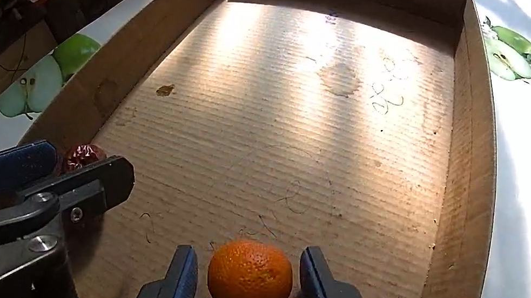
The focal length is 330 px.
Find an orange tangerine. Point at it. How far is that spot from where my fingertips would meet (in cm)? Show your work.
Where the fingertips would meet: pixel (249, 260), depth ≈ 12.9 cm
Orange tangerine: pixel (250, 278), depth ≈ 10.4 cm
Ahead = object depth - fingertip depth = 10.4 - 12.9 = -2.5 cm
Right of the fingertips ≈ 0.0 cm
Down from the fingertips ≈ -0.1 cm
Straight-line distance = √(ahead² + right² + down²) = √((-2.5)² + 0.0² + (-0.1)²) = 2.5 cm
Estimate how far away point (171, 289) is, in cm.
8.9
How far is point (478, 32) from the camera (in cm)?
15.6
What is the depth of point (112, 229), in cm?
15.0
